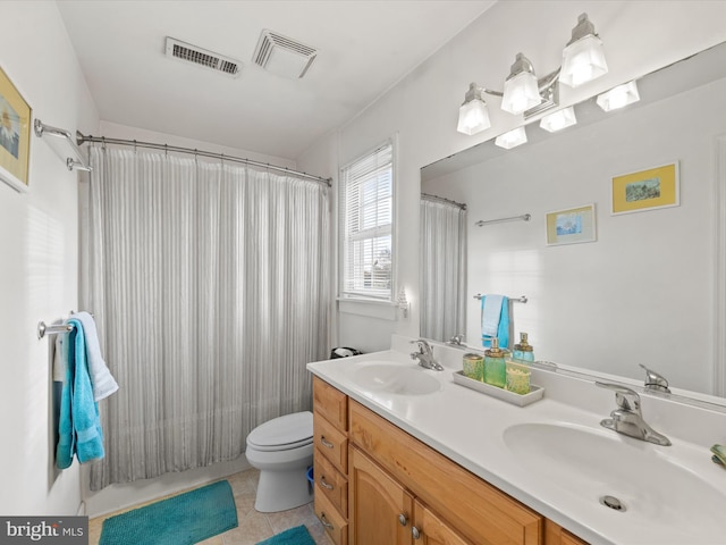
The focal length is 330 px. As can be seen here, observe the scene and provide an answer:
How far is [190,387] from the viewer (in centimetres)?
198

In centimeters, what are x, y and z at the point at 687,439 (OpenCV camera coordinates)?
(83, 43, 83)

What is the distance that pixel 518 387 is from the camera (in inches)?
43.9

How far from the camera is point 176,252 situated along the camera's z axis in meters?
1.95

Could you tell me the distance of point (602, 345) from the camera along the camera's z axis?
1.04 m

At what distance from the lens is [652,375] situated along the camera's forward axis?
36.3 inches

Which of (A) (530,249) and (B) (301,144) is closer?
(A) (530,249)

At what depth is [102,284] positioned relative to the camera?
175 centimetres

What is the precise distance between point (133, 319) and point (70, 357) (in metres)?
0.49

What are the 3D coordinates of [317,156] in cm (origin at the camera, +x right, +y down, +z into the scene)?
(-39, -98, 274)

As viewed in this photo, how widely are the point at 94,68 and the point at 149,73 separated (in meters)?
0.26

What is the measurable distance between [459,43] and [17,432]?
7.16 ft

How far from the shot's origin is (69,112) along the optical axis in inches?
59.9

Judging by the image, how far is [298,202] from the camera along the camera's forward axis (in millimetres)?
2365

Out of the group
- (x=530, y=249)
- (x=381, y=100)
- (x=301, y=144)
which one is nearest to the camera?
(x=530, y=249)

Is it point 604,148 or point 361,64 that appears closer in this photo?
point 604,148

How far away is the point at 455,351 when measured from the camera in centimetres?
152

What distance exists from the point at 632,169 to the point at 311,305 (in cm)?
194

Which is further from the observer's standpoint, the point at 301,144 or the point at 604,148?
the point at 301,144

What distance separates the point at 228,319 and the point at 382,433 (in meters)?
1.40

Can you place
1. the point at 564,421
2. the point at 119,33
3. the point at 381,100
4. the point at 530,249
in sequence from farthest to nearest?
the point at 381,100 → the point at 119,33 → the point at 530,249 → the point at 564,421

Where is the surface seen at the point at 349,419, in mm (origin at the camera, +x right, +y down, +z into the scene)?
(-52, 583, 1295)

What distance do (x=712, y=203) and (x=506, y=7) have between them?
1058 millimetres
